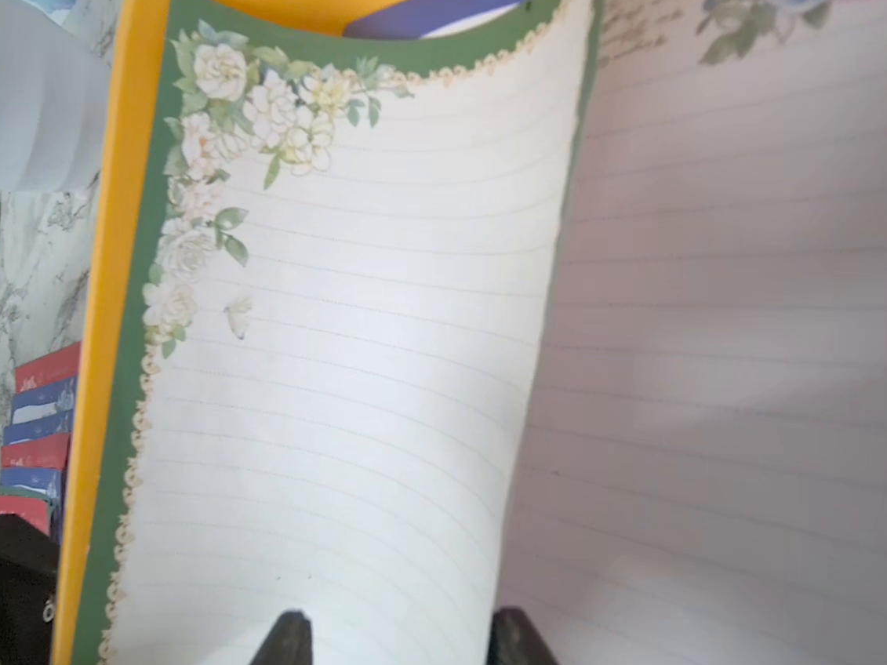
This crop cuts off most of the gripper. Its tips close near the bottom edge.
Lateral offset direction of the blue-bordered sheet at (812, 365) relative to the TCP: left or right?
Right.
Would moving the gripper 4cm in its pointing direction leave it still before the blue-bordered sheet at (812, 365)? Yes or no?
No.
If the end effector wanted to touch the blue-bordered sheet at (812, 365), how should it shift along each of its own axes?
7.3cm right, then 4.4cm up, then 1.8cm forward.
